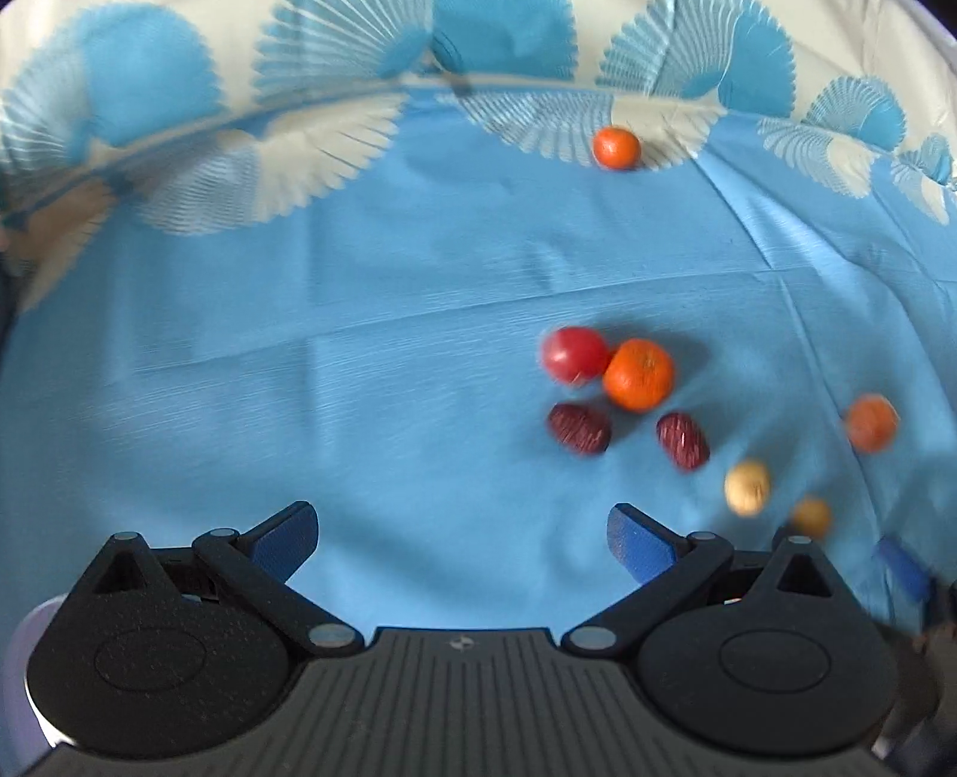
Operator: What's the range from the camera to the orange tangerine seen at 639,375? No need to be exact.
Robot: The range from the camera to the orange tangerine seen at 639,375 is 20 cm.
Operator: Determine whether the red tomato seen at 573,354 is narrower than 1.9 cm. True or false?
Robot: False.
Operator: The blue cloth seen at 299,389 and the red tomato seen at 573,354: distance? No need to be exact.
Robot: The blue cloth seen at 299,389 and the red tomato seen at 573,354 sit about 14 cm from each other.
